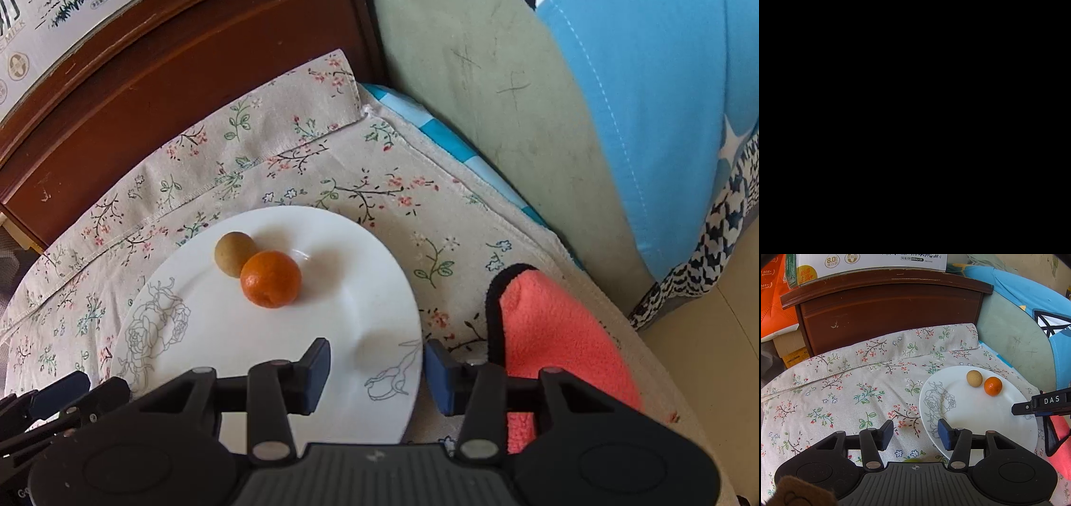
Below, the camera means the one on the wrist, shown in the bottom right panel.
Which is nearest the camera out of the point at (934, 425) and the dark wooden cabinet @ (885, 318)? Going with the point at (934, 425).
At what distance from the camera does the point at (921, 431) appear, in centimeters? Looks like 17.5 cm.
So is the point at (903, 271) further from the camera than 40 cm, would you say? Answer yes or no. no
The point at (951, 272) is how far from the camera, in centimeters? I'd estimate 38.6 cm.
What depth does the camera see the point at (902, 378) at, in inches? I'd estimate 9.6 in.
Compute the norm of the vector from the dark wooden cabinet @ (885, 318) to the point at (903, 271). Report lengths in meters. Around 0.103 m.
